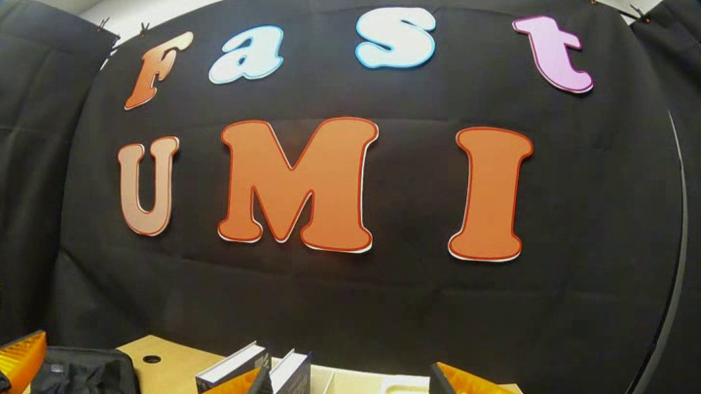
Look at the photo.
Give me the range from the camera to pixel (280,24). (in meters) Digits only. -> 0.700
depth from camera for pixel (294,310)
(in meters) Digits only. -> 0.640
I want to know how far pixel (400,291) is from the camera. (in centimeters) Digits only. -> 59.1
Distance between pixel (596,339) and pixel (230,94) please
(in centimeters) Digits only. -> 110.9
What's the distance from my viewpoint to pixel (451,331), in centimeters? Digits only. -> 56.8
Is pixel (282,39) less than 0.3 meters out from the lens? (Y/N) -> N
